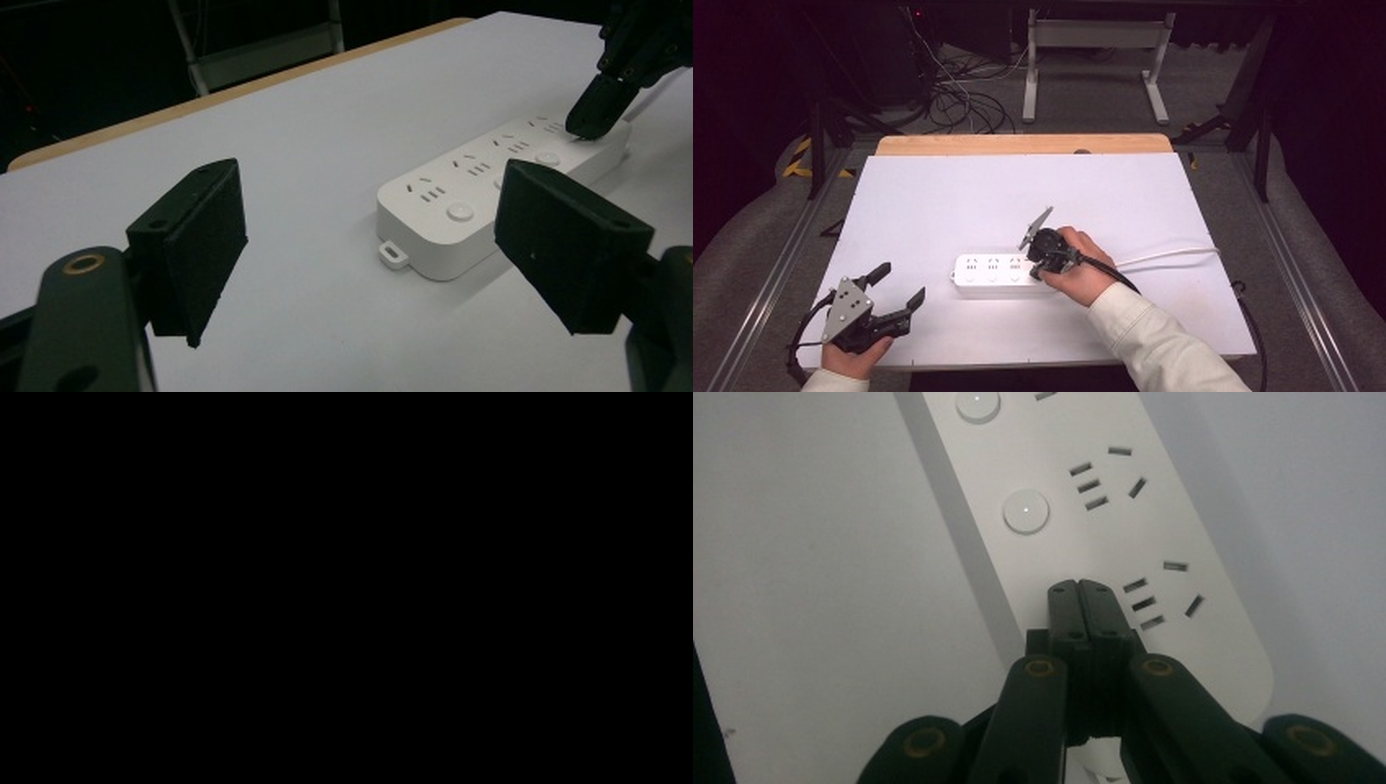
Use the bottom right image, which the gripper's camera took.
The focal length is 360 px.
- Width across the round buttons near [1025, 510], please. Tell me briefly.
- The span of the round buttons near [1025, 510] from edge to edge is 14 mm.
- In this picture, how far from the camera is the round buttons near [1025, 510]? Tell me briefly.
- The camera sees the round buttons near [1025, 510] at a depth of 115 mm.
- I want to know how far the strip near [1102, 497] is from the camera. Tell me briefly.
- The strip near [1102, 497] appears at a camera distance of 116 mm.
